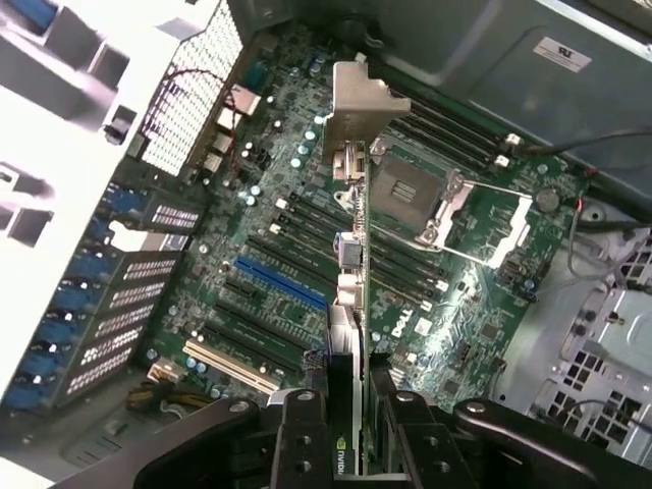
From where the picture was taken, the gpu near (344, 327) is about 151 millimeters away.
Out of the point at (559, 93) and the point at (591, 35), closest to the camera is the point at (591, 35).
The point at (116, 233) has a depth from the camera of 234 millimeters.
The point at (619, 355) sits 265 millimeters from the camera.
Of the two, the point at (208, 131) and the point at (153, 170), the one nearest the camera is the point at (153, 170).
The point at (213, 225) sits 341 millimeters from the camera.
Taking depth into account, the gpu near (344, 327) and the point at (619, 355) are 225 millimeters apart.
